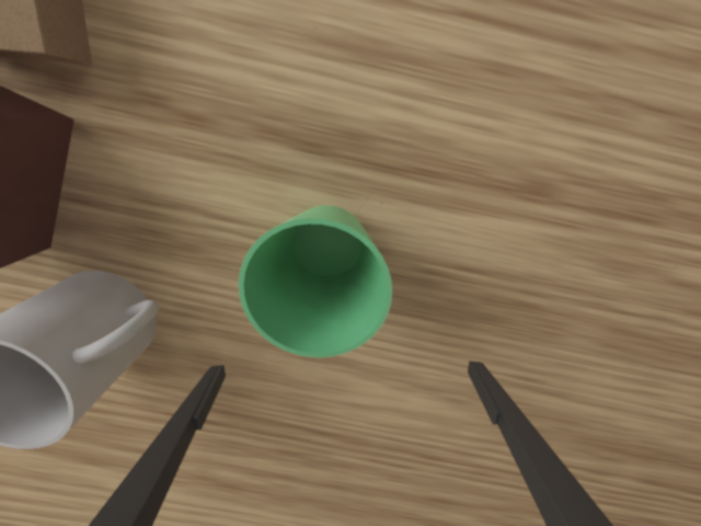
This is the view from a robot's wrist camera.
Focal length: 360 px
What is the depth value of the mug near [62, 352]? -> The camera is 9.0 inches from the mug near [62, 352].
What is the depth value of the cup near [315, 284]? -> The camera is 11.2 inches from the cup near [315, 284].
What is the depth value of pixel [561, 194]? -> The camera is 10.8 inches from pixel [561, 194].
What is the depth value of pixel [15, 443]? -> The camera is 9.5 inches from pixel [15, 443].
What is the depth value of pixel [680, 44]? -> The camera is 9.4 inches from pixel [680, 44].
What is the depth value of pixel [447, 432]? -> The camera is 14.2 inches from pixel [447, 432].
